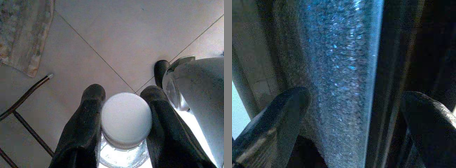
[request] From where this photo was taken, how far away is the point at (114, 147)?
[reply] About 74 mm
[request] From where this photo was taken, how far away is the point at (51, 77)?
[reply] About 678 mm
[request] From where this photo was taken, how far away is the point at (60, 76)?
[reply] About 668 mm
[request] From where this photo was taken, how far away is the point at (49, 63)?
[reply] About 670 mm
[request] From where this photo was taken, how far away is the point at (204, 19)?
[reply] About 527 mm
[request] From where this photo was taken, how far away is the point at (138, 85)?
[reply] About 617 mm
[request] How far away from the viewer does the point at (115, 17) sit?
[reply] About 578 mm
